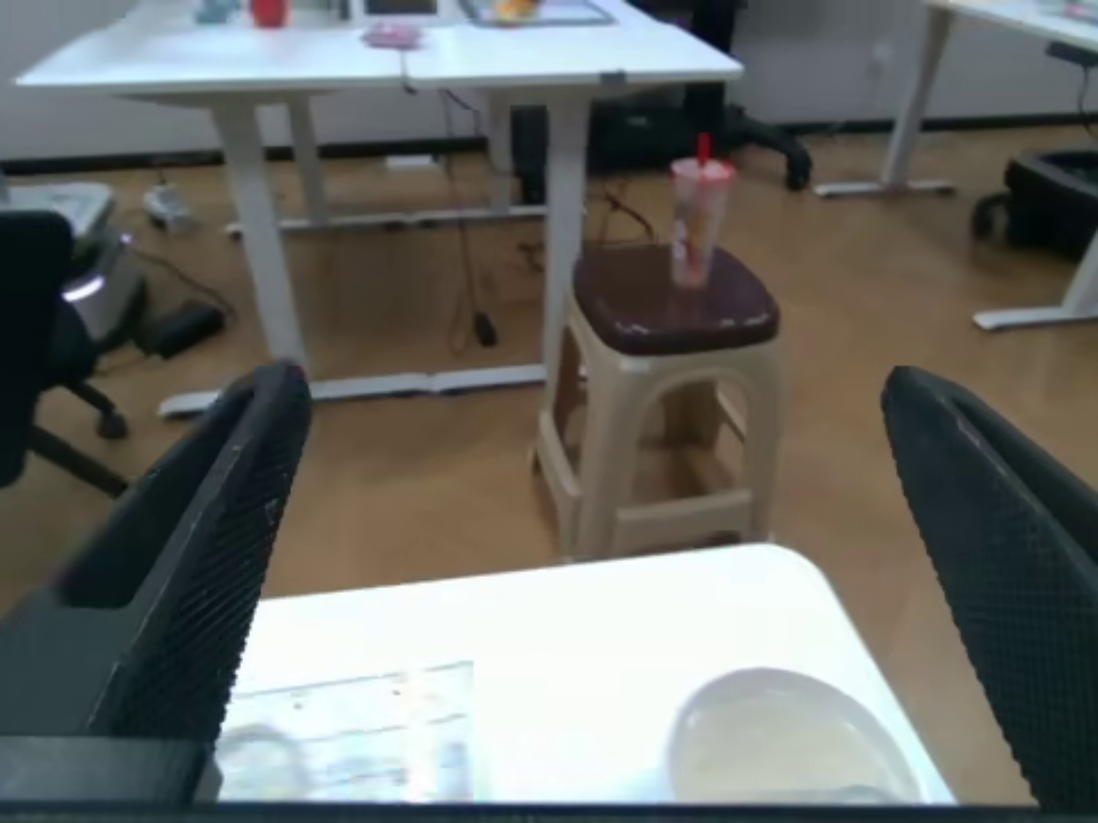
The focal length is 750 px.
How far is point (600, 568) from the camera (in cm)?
39.4
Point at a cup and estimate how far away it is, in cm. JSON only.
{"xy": [701, 179], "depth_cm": 103.9}
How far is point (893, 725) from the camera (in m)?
0.326
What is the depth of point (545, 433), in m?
1.370
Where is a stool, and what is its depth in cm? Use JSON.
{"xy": [662, 339], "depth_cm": 105.4}
